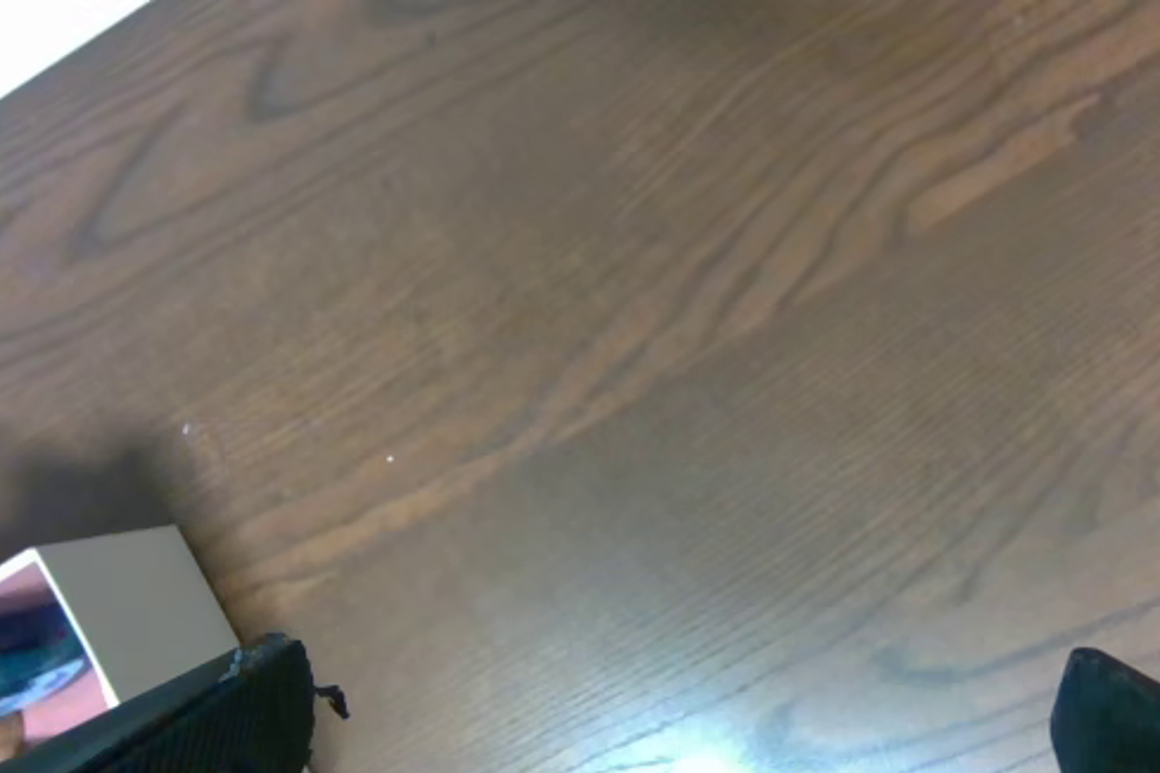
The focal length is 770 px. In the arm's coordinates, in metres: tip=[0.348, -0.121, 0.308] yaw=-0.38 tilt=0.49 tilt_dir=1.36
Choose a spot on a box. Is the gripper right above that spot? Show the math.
Box: pixel (124, 582)
Where the gripper would land: (730, 521)
Offset right in the image ≈ -0.302 m
Offset up in the image ≈ -0.031 m
Image right, in the arm's axes = (cos(yaw), sin(yaw)) = (cos(-0.38), sin(-0.38)) = (0.929, -0.371)
Image up, in the arm's axes = (-sin(yaw), cos(yaw)) = (0.371, 0.929)
Move = offset right · image right + offset up · image up = -0.302 · (0.929, -0.371) + (-0.031) · (0.371, 0.929) = (-0.292, 0.083) m
New position = tip + move = (0.348, -0.121) + (-0.292, 0.083) = (0.056, -0.038) m
Length of the move = √((-0.292)² + 0.083²) = 0.304 m
Lined up (within 0.02 m)? 0.304 ≥ 0.02, so no
